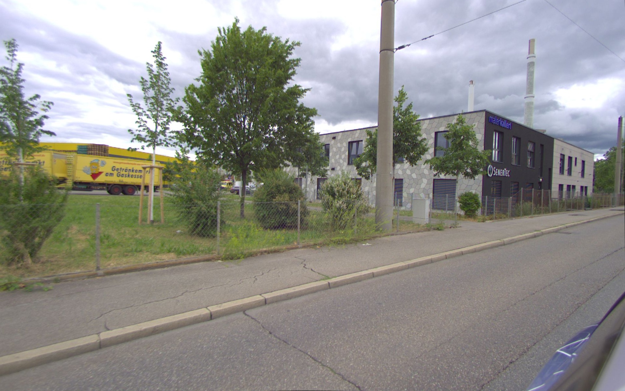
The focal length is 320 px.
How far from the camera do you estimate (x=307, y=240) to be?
345 inches

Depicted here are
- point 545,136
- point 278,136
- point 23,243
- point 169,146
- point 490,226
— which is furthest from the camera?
point 545,136

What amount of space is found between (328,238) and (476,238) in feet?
16.0

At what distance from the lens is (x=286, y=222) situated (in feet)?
35.2

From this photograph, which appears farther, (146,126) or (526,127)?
(526,127)

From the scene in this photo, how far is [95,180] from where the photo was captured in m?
32.5

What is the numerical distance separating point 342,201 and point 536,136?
30.2 m

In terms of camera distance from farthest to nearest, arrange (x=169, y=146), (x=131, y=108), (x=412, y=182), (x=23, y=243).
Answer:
1. (x=412, y=182)
2. (x=169, y=146)
3. (x=131, y=108)
4. (x=23, y=243)

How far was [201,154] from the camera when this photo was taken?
14.5 meters

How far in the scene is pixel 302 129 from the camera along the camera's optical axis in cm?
1446

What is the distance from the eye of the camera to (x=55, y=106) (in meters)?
10.9

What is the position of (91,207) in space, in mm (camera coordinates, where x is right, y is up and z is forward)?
(-9659, -659, 14413)

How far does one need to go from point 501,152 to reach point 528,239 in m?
18.5

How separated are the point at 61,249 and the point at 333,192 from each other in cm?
727

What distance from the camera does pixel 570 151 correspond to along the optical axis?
3867 cm

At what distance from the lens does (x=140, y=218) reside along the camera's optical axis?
404 inches

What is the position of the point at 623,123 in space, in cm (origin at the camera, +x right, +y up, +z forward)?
(4401, 914, 4511)

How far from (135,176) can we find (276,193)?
1177 inches

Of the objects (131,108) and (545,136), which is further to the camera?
(545,136)

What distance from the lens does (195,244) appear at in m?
7.31

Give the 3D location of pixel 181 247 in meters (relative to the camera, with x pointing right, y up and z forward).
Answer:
(-2.89, -1.22, 7.35)

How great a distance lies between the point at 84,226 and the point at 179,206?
3031mm

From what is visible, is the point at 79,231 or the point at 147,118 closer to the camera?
the point at 79,231
